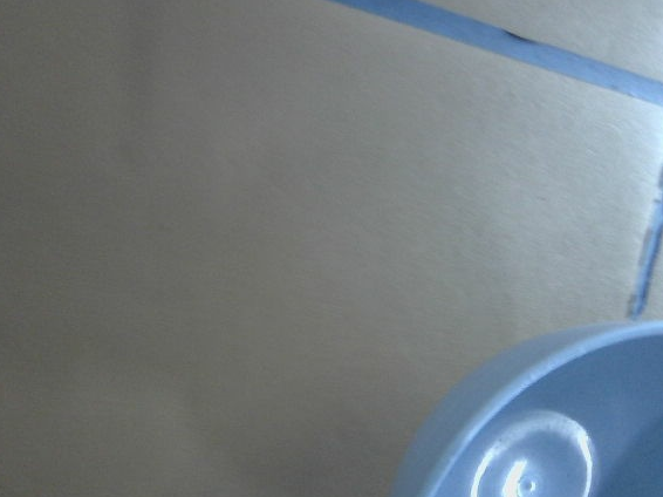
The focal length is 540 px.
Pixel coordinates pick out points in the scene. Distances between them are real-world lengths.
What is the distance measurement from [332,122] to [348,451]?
5.20 inches

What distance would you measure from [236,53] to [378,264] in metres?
0.09

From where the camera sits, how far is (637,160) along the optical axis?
248 millimetres

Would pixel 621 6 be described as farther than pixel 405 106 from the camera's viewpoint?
Yes

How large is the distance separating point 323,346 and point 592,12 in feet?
0.59

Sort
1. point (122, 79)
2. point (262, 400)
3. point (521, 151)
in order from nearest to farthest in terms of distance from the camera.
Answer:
point (122, 79) → point (262, 400) → point (521, 151)

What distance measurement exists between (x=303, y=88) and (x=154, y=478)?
154 millimetres

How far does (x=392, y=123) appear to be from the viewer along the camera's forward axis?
0.692 ft

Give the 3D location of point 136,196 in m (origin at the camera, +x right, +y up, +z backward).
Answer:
(-0.068, 0.018, -0.192)

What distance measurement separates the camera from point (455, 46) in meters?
0.22

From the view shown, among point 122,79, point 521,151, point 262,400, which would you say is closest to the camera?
point 122,79

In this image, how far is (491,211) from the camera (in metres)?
0.23

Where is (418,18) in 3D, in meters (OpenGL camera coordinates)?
(0.034, 0.090, -0.215)

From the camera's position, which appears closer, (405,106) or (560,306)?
(405,106)

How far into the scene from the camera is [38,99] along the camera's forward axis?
181 millimetres

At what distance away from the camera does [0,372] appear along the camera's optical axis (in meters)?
0.18

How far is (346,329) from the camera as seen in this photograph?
8.39 inches

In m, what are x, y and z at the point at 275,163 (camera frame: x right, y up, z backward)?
(-0.020, 0.031, -0.200)

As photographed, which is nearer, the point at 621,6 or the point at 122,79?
the point at 122,79

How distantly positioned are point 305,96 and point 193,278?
78 mm

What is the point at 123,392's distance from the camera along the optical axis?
7.70 inches

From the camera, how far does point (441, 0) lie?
211 millimetres

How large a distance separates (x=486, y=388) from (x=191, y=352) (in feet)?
0.36
